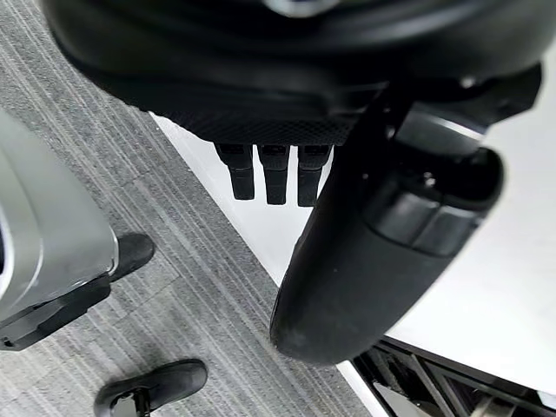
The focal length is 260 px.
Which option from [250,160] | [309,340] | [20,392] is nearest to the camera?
[309,340]

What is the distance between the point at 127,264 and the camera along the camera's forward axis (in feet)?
1.631

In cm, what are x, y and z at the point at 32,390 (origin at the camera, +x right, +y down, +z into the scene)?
(-47.3, 31.1, 45.5)

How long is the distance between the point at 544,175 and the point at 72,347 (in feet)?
2.252

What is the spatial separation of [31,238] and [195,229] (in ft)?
1.437

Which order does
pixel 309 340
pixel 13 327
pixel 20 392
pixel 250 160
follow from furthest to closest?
1. pixel 20 392
2. pixel 13 327
3. pixel 250 160
4. pixel 309 340

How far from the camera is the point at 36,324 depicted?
8.12 inches

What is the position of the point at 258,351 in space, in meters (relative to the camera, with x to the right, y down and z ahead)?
(-0.074, 0.299, 0.592)

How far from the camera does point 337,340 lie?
67 millimetres

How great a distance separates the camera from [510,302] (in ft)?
0.500

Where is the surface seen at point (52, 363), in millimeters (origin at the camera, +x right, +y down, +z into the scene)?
(-441, 265, 469)

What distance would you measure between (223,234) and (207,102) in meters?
0.561

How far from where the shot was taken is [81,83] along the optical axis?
54.0 cm

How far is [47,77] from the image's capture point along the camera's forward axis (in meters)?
0.513

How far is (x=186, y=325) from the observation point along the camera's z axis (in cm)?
54.5

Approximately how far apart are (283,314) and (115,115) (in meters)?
0.667

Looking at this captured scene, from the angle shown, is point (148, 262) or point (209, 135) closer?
point (209, 135)

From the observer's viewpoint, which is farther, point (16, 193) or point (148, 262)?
point (148, 262)

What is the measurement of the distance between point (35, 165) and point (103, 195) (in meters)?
0.437

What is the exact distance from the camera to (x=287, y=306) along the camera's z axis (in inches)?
2.55

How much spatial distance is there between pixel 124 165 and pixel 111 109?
0.125m

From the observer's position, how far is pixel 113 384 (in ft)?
1.620
